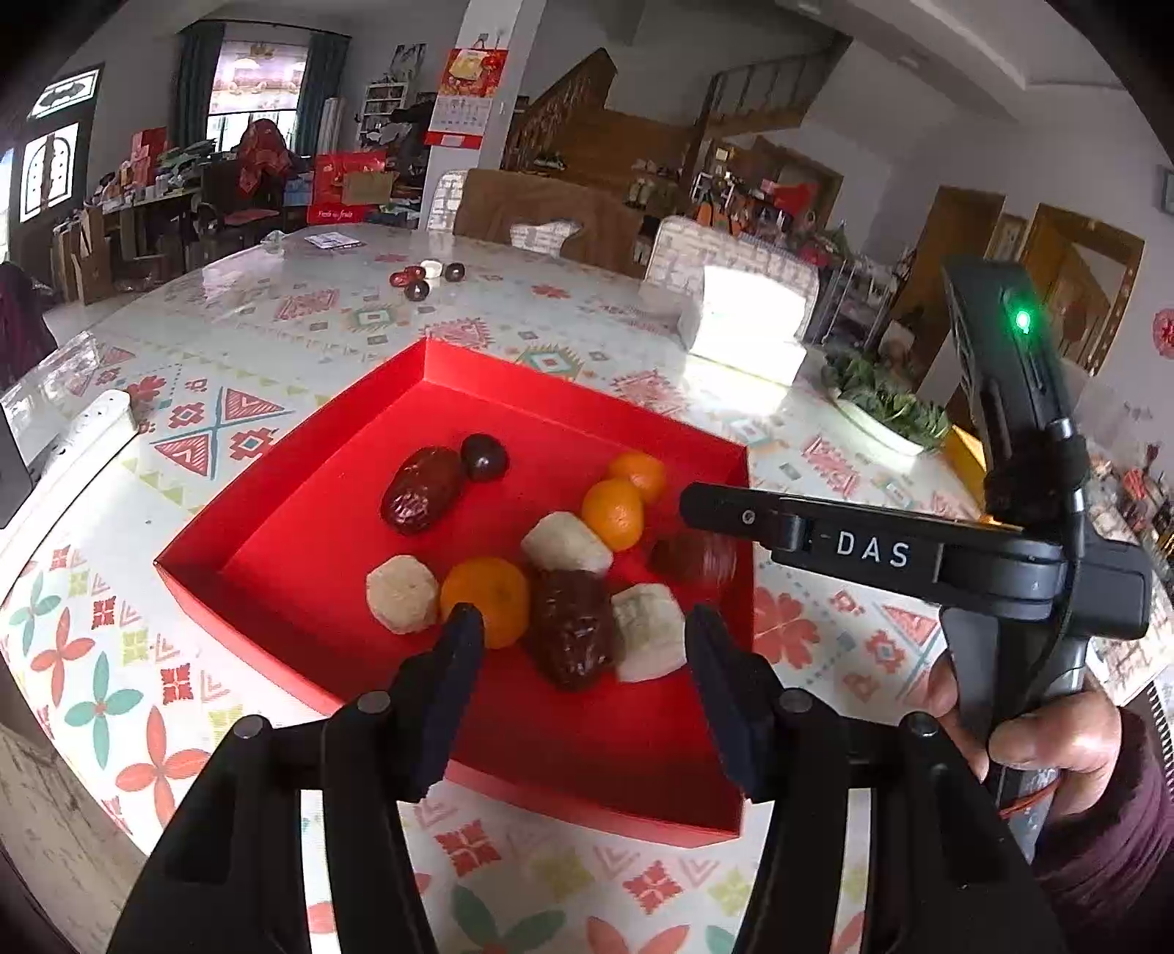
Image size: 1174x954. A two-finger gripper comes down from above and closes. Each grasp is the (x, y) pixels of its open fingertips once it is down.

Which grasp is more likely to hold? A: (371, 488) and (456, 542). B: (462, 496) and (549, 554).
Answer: A

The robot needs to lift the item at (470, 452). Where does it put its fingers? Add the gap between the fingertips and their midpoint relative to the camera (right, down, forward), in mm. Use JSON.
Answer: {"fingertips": [[374, 470], [481, 536]], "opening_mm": 73, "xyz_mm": [-80, 3, 214]}

